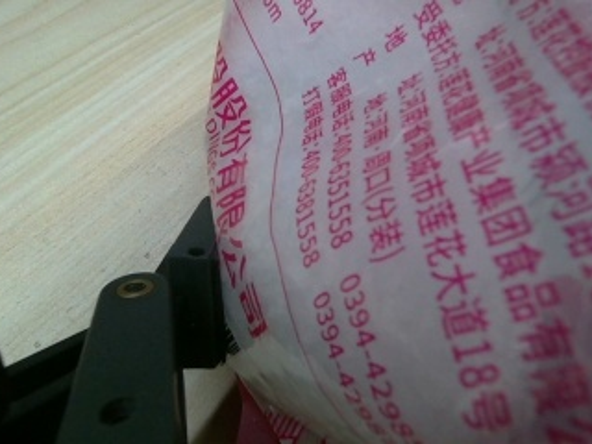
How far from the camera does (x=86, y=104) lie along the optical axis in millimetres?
133

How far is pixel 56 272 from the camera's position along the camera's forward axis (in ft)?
0.341

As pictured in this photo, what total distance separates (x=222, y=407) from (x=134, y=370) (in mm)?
43

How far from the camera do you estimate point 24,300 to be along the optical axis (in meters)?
0.100

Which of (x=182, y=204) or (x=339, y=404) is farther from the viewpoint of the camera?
(x=182, y=204)

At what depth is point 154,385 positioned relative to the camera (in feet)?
0.173

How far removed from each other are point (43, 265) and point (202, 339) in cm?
5.5

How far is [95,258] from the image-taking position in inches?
4.22

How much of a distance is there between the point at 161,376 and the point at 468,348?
0.039m

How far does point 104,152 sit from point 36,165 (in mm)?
19

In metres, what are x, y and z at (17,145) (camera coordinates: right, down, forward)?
(-0.084, -0.023, 0.122)

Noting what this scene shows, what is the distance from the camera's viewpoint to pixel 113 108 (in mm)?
133

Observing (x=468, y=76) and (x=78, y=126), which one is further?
(x=78, y=126)

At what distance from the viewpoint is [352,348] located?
0.174 ft

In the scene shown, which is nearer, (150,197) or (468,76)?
(468,76)

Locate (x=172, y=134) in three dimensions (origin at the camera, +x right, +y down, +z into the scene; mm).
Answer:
(-40, -29, 131)

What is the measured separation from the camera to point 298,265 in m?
0.061

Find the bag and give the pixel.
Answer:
(468, 202)
